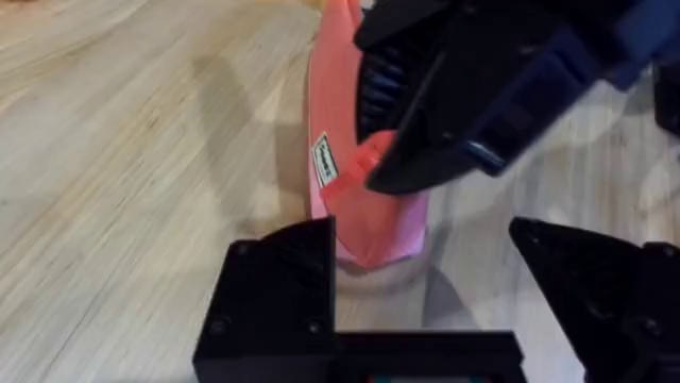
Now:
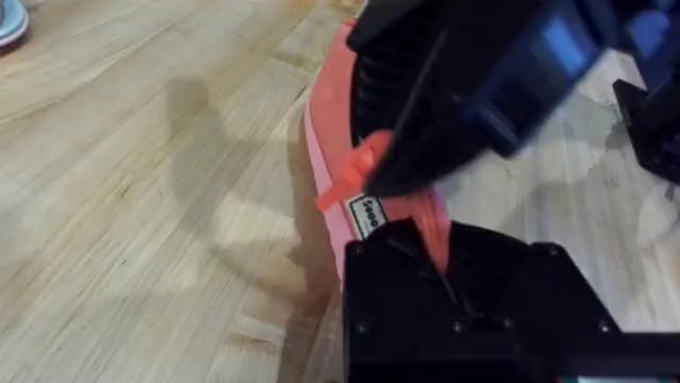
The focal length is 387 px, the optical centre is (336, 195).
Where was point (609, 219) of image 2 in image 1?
[606, 176]
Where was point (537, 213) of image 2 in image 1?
[531, 165]
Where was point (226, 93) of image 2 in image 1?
[246, 35]
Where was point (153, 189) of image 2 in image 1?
[177, 123]
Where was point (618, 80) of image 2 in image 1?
hidden
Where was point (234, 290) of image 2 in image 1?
[241, 212]
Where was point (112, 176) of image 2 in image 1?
[143, 109]
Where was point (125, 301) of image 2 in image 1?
[154, 213]
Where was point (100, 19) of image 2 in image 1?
out of view
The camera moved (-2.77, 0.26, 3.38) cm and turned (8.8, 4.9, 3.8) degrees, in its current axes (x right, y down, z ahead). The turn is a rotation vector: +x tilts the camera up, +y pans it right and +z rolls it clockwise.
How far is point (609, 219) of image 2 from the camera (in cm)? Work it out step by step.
In image 1: (606, 176)
Lens distortion: small
Corrected for the turn = (606, 176) rotated by (-8.8, -4.9, -3.8) degrees = (560, 219)
Parallax in x = 560 − 609 = -49 px
Pixels from centre = 560 − 336 = 224 px
Depth = (focal length × move right − pixels from centre × move ahead) ÷ parallax = (387 × (-2.77) − 224 × 3.38) ÷ (-49) = (-1071.99 − 757.12) ÷ (-49) = -1829.11 ÷ (-49) = 37.3 cm
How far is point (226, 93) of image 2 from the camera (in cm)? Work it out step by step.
In image 1: (246, 35)
Lens distortion: small
Corrected for the turn = (246, 35) rotated by (-8.8, -4.9, -3.8) degrees = (207, 105)
Parallax in x = 207 − 226 = -19 px
Pixels from centre = 207 − 336 = -129 px
Depth = (focal length × move right − pixels from centre × move ahead) ÷ parallax = (387 × (-2.77) − (-129) × 3.38) ÷ (-19) = (-1071.99 − (-436.02)) ÷ (-19) = -635.97 ÷ (-19) = 33.5 cm
